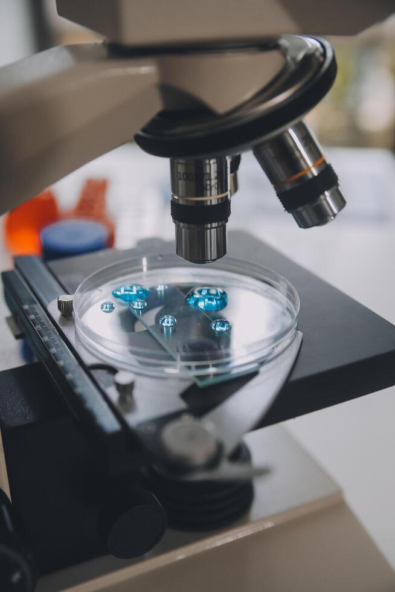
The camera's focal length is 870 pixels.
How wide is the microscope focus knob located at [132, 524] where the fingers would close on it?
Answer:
Close to 2.6 centimeters.
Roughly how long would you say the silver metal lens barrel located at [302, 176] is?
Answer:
Somewhere around 3.6 centimeters.
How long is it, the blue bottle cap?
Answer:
Roughly 3.7 centimeters at its longest.
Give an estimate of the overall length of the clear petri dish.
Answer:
close to 9.0 centimeters
